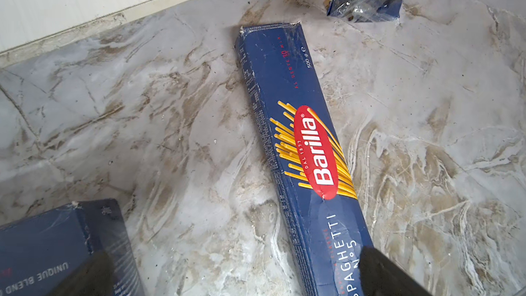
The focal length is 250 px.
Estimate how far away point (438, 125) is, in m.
0.30
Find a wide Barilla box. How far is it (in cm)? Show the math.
Location: (326, 226)
Edge pixels: (275, 180), (346, 161)
Size in pixels = √((346 - 275)² + (180 - 161)²) = 73 px
Actual size ≈ 6.9 cm
Distance from the camera = focal length · actual size / size in pixels = 250 · 6.9 / 73 = 23.6 cm
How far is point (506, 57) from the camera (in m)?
0.35
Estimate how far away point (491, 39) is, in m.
0.35
